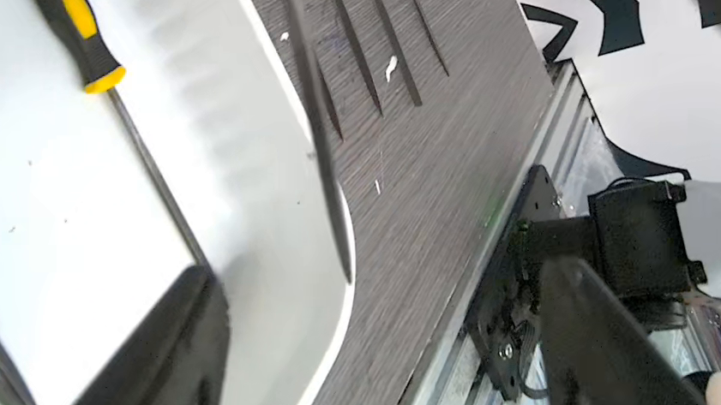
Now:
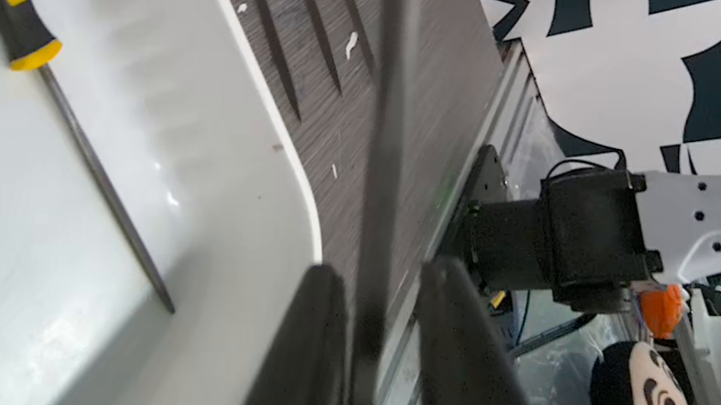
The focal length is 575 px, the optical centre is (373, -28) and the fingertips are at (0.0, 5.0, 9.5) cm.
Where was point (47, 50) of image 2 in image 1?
[114, 76]
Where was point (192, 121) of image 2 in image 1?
[239, 134]
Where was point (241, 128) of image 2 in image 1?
[280, 140]
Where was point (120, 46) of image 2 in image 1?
[177, 71]
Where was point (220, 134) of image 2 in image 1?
[263, 146]
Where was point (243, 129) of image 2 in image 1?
[281, 141]
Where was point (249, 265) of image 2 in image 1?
[292, 267]
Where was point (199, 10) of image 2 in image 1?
[240, 38]
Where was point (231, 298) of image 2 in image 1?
[278, 297]
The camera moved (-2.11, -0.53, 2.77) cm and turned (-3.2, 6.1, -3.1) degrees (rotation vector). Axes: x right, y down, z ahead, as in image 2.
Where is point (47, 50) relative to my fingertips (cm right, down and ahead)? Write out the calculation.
In image 1: (114, 76)
Lens distortion: small, but non-square pixels can throw off triangulation
Estimated depth ≈ 21.5 cm
Right of the camera = (x − centre x) × depth / focal length = (47 − 373) × 21.5 / 575 = -12.2 cm
Down from the camera = (y − centre y) × depth / focal length = (50 − (-28)) × 21.5 / 575 = 2.9 cm
From the fingertips = (right, down, depth) − fingertips = (-12.2, 2.9, 21.5) − (0.0, 5.0, 9.5) = (-12.2, -2.1, 12.0) cm
Between the fingers? no
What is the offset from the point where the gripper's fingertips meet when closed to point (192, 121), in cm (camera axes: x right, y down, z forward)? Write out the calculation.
In image 1: (239, 134)
Lens distortion: small
Corrected for the turn = (239, 134) rotated by (3.2, -6.1, 3.1) degrees = (167, 95)
Shift in y = 95 − 121 = -26 px
Pixels from centre = 95 − (-28) = 123 px
Depth = (focal length × move down − pixels from centre × move ahead) / shift = (575 × (-0.53) − 123 × 2.77) / (-26) = (-304.75 − 340.71) / (-26) = -645.46 / (-26) = 24.8 cm
Right of the camera ≈ -7.8 cm
Down from the camera ≈ 6.0 cm
From the fingertips = (right, down, depth) − fingertips = (-7.8, 6.0, 24.8) − (0.0, 5.0, 9.5) = (-7.8, 1.0, 15.3) cm
Between the fingers? no
